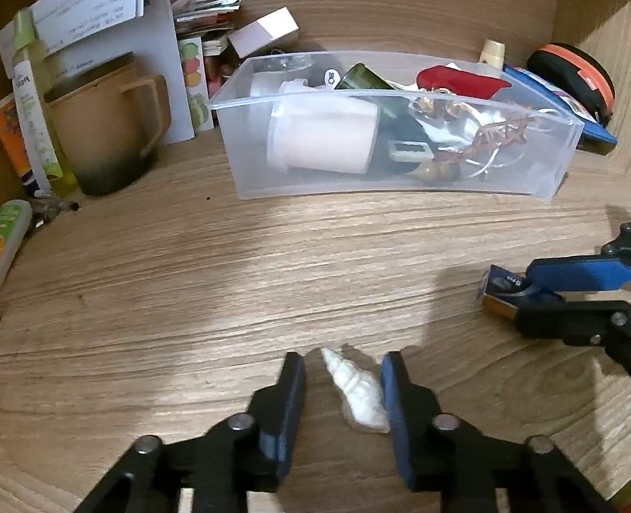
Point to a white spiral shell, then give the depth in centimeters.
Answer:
[358, 398], 11.1 centimeters

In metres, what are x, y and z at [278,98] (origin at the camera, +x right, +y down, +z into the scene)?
(-0.021, -0.087, 0.160)

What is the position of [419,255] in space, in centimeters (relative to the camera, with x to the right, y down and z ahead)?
(5.8, -0.1, 17.3)

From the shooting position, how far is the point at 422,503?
8.6cm

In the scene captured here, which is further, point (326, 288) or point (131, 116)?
point (131, 116)

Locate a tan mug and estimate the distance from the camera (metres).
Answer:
(101, 127), 0.200 metres

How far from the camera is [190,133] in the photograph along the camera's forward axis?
0.302 m

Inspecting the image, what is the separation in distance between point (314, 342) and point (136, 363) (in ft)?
0.291

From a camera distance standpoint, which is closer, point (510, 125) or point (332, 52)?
point (510, 125)

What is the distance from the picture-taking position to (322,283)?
0.162 meters

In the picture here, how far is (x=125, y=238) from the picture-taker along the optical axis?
0.198 m

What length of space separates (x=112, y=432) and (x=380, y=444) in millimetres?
118

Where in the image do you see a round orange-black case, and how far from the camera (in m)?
(573, 76), 0.267 m

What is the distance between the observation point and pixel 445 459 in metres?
0.061

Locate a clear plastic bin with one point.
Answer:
(292, 174)

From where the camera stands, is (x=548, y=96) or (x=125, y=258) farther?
(x=548, y=96)

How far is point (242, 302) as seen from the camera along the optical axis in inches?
6.12

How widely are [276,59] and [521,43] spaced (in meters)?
0.398

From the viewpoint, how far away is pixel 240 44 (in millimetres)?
284

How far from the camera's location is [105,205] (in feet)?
0.758

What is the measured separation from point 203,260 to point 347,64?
0.780 ft
